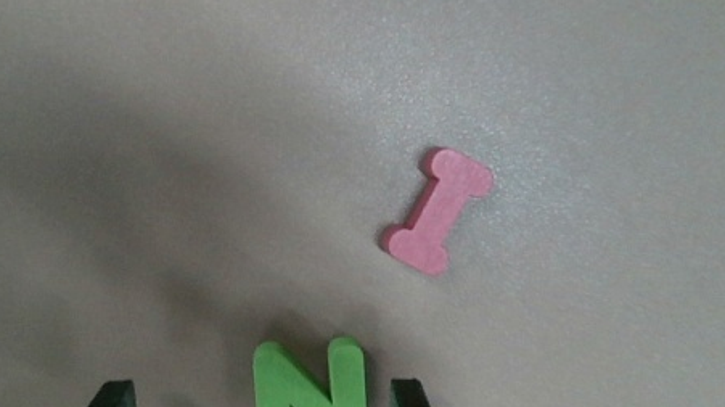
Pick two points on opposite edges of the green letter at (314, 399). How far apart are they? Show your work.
True size ~ 2.9 cm
Endpoints: (256, 403), (365, 396)
Apparent size = sqrt((365 - 256)**2 + (403 - 396)**2) = 109 px
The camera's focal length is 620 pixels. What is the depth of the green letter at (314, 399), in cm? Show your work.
Depth = focal length * true size / apparent size = 620 * 2.9 / 109 = 16.5 cm
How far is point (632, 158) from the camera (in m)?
0.166
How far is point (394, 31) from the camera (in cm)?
16.2
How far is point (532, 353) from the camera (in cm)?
17.0
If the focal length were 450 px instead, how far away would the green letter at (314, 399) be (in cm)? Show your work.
Depth = focal length * true size / apparent size = 450 * 2.9 / 109 = 12.0 cm
